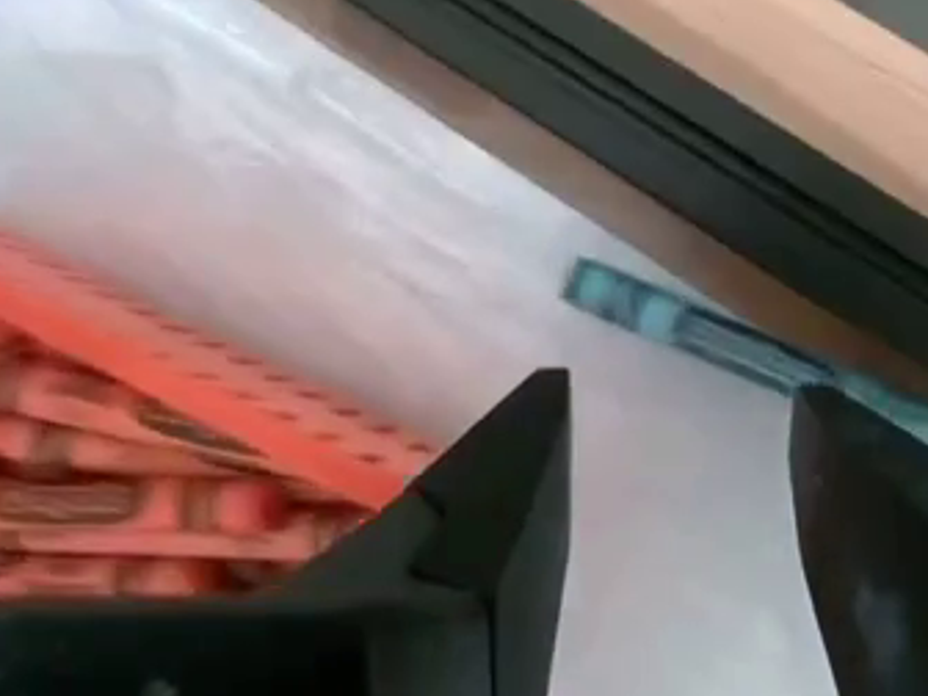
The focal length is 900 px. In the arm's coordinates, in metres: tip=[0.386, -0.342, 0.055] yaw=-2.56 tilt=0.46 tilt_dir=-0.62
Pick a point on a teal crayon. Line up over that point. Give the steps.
Teal crayon: pixel (620, 296)
Where the gripper would land: (701, 390)
Gap right in the picture ≈ -0.014 m
Gap up in the picture ≈ 0.017 m
Picture right, in the arm's axes = (cos(yaw), sin(yaw)) = (cos(-2.56), sin(-2.56)) = (-0.836, -0.549)
Picture up, in the arm's axes = (-sin(yaw), cos(yaw)) = (0.549, -0.836)
Move = gap right · picture right + gap up · picture up = -0.014 · (-0.836, -0.549) + 0.017 · (0.549, -0.836) = (0.021, -0.007) m
New position = tip + move = (0.386, -0.342) + (0.021, -0.007) = (0.407, -0.349) m
Length of the move = √(0.021² + (-0.007)²) = 0.022 m
Lined up to begin with (within 0.02 m)? 0.022 ≥ 0.02, so no
